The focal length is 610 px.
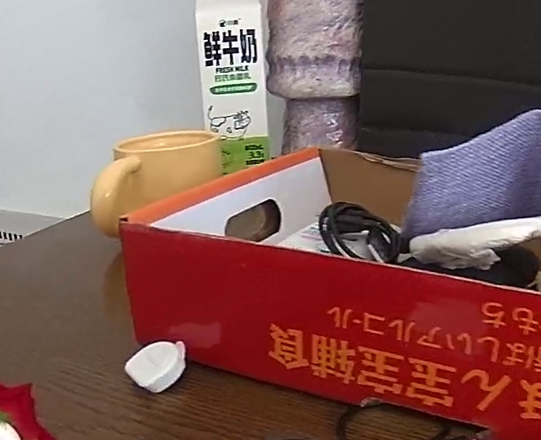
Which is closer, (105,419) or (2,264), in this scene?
(105,419)

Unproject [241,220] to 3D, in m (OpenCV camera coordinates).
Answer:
(-0.018, 0.000, 0.391)

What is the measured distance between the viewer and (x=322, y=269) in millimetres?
243

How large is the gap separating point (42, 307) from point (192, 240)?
0.175m

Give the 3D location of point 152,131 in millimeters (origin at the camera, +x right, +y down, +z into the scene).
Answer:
(-192, -149, 979)

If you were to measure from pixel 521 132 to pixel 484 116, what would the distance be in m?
0.324

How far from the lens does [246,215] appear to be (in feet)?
1.303

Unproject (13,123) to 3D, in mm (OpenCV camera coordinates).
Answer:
(-532, -217, 1183)

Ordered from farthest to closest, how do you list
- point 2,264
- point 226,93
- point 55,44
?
point 55,44 → point 226,93 → point 2,264

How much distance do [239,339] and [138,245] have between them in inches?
2.68

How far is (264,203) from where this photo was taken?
1.359ft

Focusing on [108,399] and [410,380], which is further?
[108,399]

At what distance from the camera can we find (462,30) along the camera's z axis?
57.6cm

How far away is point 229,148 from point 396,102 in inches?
7.63

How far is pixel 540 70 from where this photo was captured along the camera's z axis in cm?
53.9

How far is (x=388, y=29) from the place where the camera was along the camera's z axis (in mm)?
618

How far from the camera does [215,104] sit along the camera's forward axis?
0.675m

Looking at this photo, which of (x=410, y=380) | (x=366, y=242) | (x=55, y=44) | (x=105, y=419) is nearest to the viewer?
(x=410, y=380)

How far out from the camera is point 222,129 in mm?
687

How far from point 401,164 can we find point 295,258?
23.0 cm

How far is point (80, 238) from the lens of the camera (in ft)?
1.731

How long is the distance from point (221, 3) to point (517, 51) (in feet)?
1.055

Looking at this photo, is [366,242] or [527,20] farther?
[527,20]
